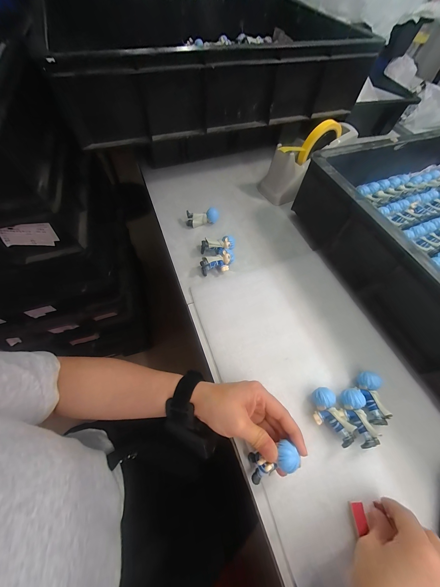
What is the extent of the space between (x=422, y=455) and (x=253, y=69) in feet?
1.982

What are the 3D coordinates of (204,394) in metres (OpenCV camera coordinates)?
(-0.018, 0.114, 0.248)

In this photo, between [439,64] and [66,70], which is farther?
[439,64]

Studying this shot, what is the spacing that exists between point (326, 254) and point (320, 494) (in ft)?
1.152

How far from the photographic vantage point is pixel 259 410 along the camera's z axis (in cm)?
24.4

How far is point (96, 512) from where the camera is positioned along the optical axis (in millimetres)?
224

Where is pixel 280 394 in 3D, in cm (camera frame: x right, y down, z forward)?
(8.2, 13.6, 29.6)

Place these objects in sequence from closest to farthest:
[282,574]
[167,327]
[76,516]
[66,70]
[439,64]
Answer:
[76,516] → [282,574] → [66,70] → [167,327] → [439,64]

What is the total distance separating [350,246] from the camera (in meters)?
0.361

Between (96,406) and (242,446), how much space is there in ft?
0.606

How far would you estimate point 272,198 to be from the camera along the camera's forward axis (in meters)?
0.493

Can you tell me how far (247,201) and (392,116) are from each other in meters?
0.523

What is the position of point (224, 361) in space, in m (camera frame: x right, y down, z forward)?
(0.006, 0.097, 0.314)

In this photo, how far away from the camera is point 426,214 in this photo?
0.427m

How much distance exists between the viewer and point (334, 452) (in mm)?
267

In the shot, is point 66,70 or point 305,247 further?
point 305,247

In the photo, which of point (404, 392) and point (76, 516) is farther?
point (404, 392)

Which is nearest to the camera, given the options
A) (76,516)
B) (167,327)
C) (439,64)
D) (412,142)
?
(76,516)

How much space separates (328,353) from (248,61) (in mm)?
475

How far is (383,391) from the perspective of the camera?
0.304 metres

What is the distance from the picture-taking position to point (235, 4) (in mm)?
549

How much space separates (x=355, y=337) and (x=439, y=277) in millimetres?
130

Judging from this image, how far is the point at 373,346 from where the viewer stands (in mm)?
338
